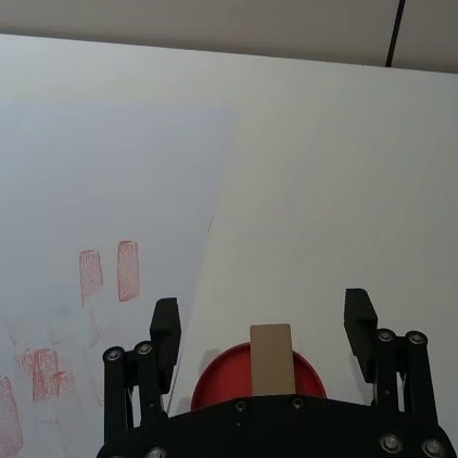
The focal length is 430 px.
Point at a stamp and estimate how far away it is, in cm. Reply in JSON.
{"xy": [272, 358], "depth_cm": 20.8}
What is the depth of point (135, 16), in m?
0.415
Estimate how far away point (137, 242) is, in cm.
30.2
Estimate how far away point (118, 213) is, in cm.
31.3
